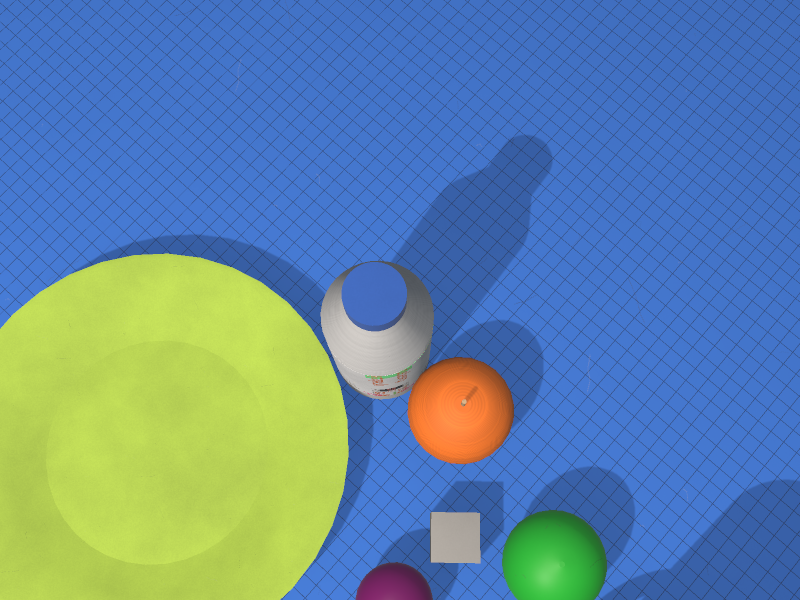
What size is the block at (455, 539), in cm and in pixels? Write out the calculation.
Actual size ≈ 2.7 cm
Opposite edges: (455, 512), (455, 562)
Apparent size = 562 − 512 = 50 px
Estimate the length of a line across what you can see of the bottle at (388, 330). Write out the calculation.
Actual size ≈ 5.4 cm
Opposite edges: (322, 330), (432, 330)
Apparent size = 432 − 322 = 110 px
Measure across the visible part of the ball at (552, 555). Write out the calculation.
Actual size ≈ 5.5 cm
Opposite edges: (502, 555), (605, 555)
Apparent size = 605 − 502 = 103 px
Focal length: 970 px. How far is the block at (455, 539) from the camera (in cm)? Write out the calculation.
Distance = focal length × actual size / apparent size = 970 × 2.7 / 50 = 52.4 cm
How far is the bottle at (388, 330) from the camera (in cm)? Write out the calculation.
Distance = focal length × actual size / apparent size = 970 × 5.4 / 110 = 47.6 cm
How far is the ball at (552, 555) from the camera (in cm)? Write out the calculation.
Distance = focal length × actual size / apparent size = 970 × 5.5 / 103 = 51.8 cm
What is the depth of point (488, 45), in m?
0.64
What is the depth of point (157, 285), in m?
0.58
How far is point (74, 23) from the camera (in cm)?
64.2
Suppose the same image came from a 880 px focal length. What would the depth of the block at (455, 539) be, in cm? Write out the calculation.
Distance = focal length × actual size / apparent size = 880 × 2.7 / 50 = 47.5 cm
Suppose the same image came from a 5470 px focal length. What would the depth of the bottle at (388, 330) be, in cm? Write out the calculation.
Distance = focal length × actual size / apparent size = 5470 × 5.4 / 110 = 268.5 cm
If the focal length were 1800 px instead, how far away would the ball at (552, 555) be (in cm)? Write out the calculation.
Distance = focal length × actual size / apparent size = 1800 × 5.5 / 103 = 96.1 cm
